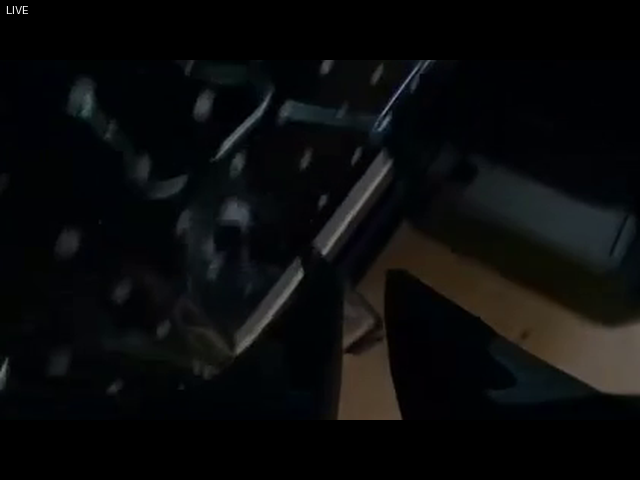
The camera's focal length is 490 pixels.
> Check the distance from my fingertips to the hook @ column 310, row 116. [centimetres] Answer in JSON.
{"value_cm": 13.1}
